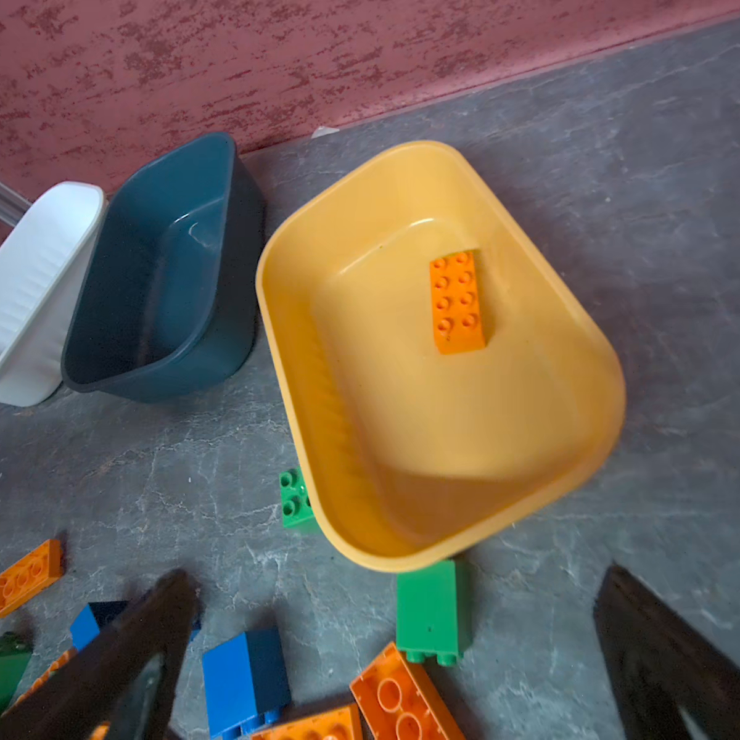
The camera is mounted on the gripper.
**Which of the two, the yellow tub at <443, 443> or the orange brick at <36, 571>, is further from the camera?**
the orange brick

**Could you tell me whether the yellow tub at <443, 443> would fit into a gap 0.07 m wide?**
no

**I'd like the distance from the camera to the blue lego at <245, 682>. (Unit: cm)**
about 22.6 cm

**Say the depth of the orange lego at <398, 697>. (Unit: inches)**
about 8.3 in

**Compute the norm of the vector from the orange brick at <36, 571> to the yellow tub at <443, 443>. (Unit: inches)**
about 14.1 in

